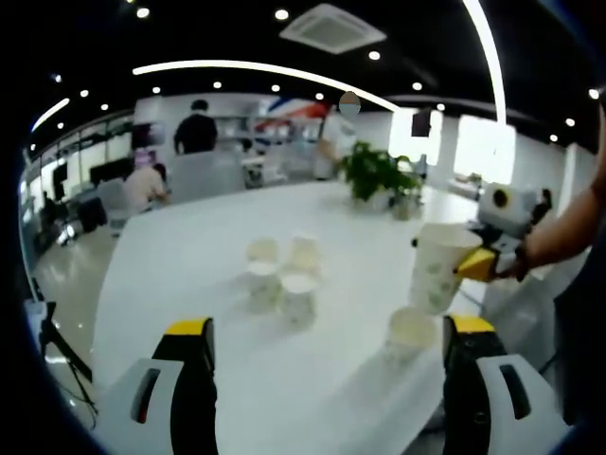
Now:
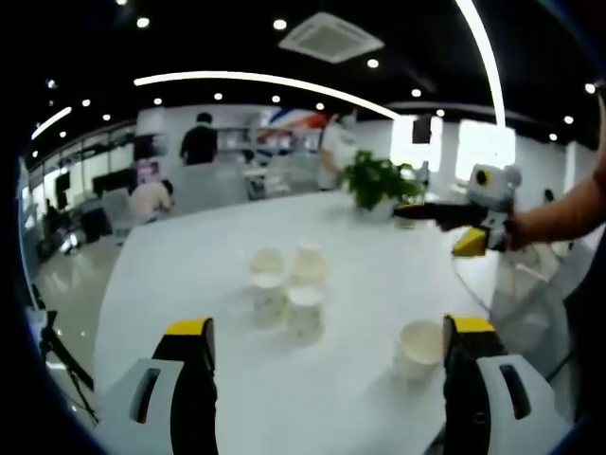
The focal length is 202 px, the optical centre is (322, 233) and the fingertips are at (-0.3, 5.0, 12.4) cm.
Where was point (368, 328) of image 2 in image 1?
[360, 314]
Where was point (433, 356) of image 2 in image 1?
[420, 340]
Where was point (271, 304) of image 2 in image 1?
[266, 291]
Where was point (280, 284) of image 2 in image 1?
[275, 272]
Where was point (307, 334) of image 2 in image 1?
[300, 320]
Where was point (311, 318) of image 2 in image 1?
[304, 305]
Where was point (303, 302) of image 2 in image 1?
[297, 290]
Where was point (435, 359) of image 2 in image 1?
[422, 343]
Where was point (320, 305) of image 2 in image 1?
[313, 292]
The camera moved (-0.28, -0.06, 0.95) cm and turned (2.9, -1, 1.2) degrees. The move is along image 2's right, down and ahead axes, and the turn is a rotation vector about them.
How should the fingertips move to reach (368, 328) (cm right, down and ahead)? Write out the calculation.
In image 1: (360, 314)
Lens distortion: small
With the camera's turn undone = (360, 314) rotated by (-2.9, 1, -1.2) degrees = (366, 326)
Shift in x = 366 − 368 = -2 px, too small to triangulate
Estimated depth ≈ 32.7 cm
Right of the camera ≈ 8.2 cm
Down from the camera ≈ 17.0 cm
Offset = (right, down, depth) − fingertips = (8.2, 17.0, 32.7) − (-0.3, 5.0, 12.4) = (8.5, 12.0, 20.3) cm
Would closing now pinch that exact spot? no
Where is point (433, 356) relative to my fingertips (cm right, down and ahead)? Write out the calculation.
In image 1: (420, 340)
Lens distortion: too large to triangulate
Estimated depth ≈ 18.1 cm
Right of the camera ≈ 13.1 cm
Down from the camera ≈ 14.7 cm
Offset = (right, down, depth) − fingertips = (13.1, 14.7, 18.1) − (-0.3, 5.0, 12.4) = (13.4, 9.7, 5.7) cm
Would closing now pinch that exact spot? no
